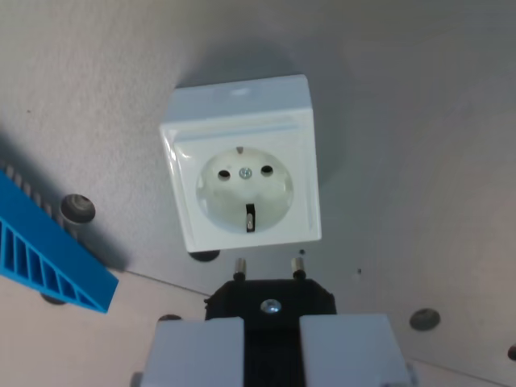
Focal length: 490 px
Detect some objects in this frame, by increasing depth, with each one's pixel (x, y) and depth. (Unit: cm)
white power socket: [241, 156]; 20.5 cm
blue plastic part: [36, 253]; 24.8 cm

